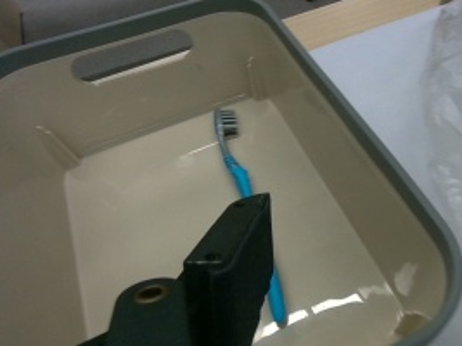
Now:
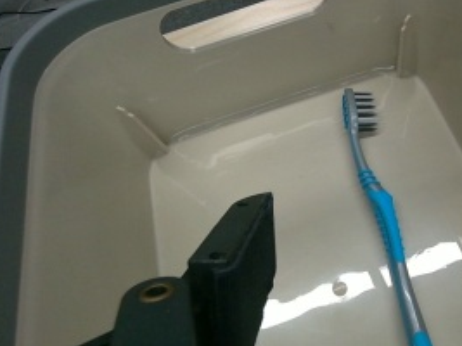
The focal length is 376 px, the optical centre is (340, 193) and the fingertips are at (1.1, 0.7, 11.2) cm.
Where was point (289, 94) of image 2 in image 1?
[176, 116]
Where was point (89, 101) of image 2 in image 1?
[14, 120]
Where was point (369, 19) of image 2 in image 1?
[222, 61]
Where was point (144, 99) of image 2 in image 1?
[59, 121]
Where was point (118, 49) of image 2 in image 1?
[38, 83]
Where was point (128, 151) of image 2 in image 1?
[47, 163]
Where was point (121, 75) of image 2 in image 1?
[41, 102]
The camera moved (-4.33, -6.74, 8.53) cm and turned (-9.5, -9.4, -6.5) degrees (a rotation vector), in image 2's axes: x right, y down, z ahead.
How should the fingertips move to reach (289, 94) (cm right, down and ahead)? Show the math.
In image 1: (176, 116)
Lens distortion: small
Corrected for the turn = (176, 116) rotated by (9.5, 9.4, 6.5) degrees = (252, 39)
Disparity in y = 39 - 94 = -55 px
Pixels from centre = 39 - 193 = -154 px
Depth = (focal length × move down - pixels from centre × move ahead) / disparity = (376 × (-6.74) - (-154) × 8.53) / (-55) = (-2534.24 - (-1313.62)) / (-55) = -1220.62 / (-55) = 22.2 cm
Right of the camera = (x - centre x) × depth / focal length = (289 - 340) × 22.2 / 376 = -3.0 cm
Down from the camera = (y - centre y) × depth / focal length = (94 - 193) × 22.2 / 376 = -5.8 cm
From the fingertips = (right, down, depth) - fingertips = (-3.0, -5.8, 22.2) - (1.1, 0.7, 11.2) = (-4.1, -6.5, 11.0) cm
Between the fingers? no
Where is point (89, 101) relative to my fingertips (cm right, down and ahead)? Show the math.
In image 1: (14, 120)
Lens distortion: small
Corrected for the turn = (14, 120) rotated by (9.5, 9.4, 6.5) degrees = (109, 34)
Disparity in y = 34 - 101 = -67 px
Pixels from centre = 34 - 193 = -159 px
Depth = (focal length × move down - pixels from centre × move ahead) / disparity = (376 × (-6.74) - (-159) × 8.53) / (-67) = (-2534.24 - (-1356.27)) / (-67) = -1177.97 / (-67) = 17.6 cm
Right of the camera = (x - centre x) × depth / focal length = (89 - 340) × 17.6 / 376 = -11.7 cm
Down from the camera = (y - centre y) × depth / focal length = (101 - 193) × 17.6 / 376 = -4.3 cm
From the fingertips = (right, down, depth) - fingertips = (-11.7, -4.3, 17.6) - (1.1, 0.7, 11.2) = (-12.8, -5.0, 6.4) cm
Between the fingers? no
